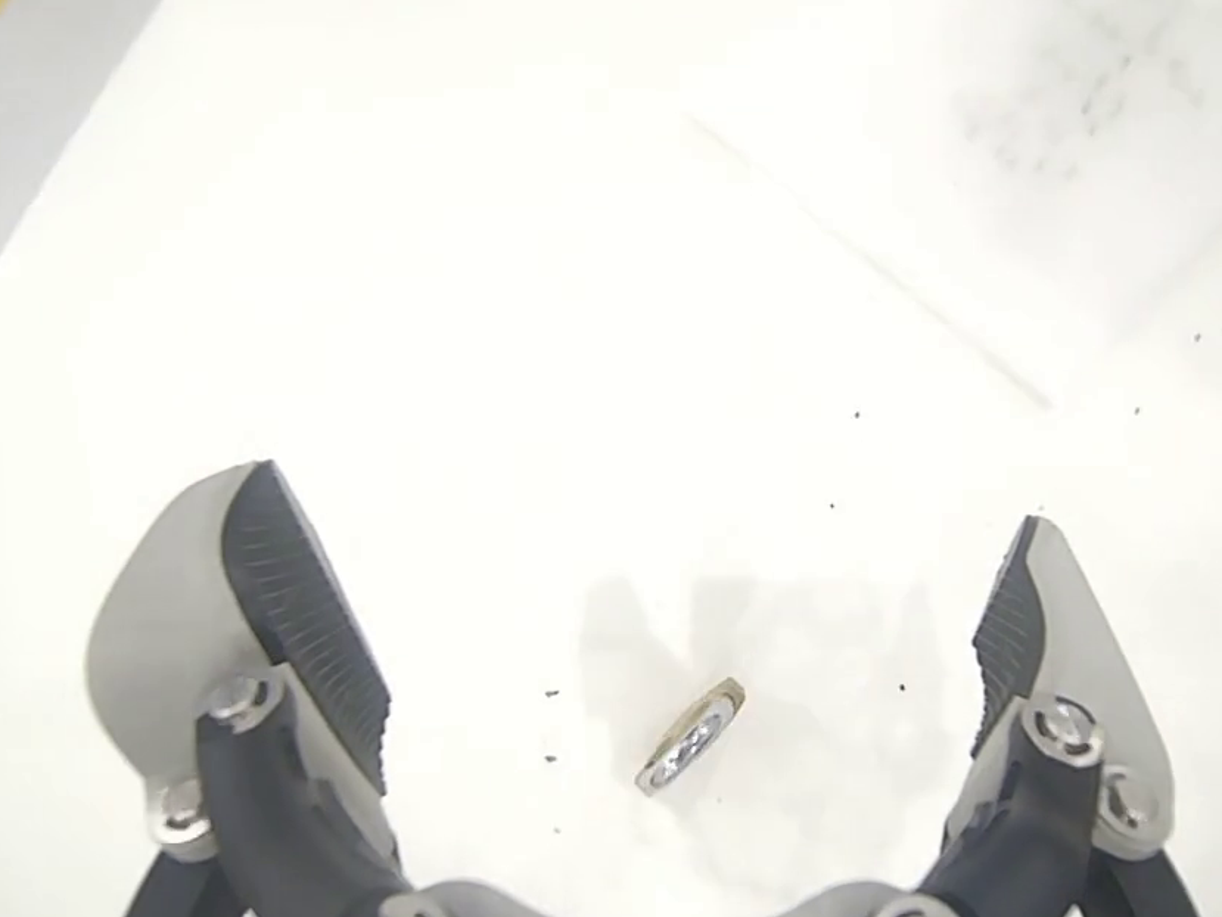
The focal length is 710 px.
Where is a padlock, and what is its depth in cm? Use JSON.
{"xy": [690, 734], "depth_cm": 23.7}
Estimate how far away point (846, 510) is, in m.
0.268
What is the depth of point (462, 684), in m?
0.266
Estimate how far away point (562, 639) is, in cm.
26.7
